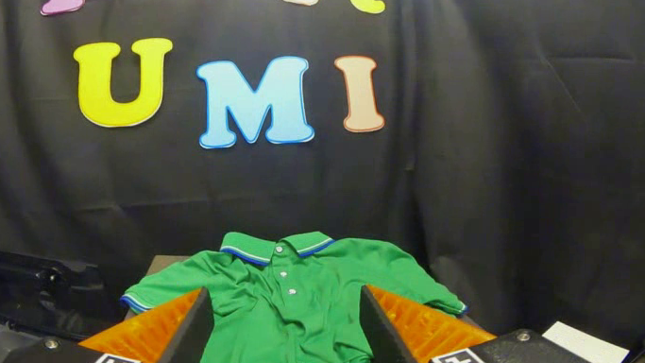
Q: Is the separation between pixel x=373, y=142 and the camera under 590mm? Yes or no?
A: No
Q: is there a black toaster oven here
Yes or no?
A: No
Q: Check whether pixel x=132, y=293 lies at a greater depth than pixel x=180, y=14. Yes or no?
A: No
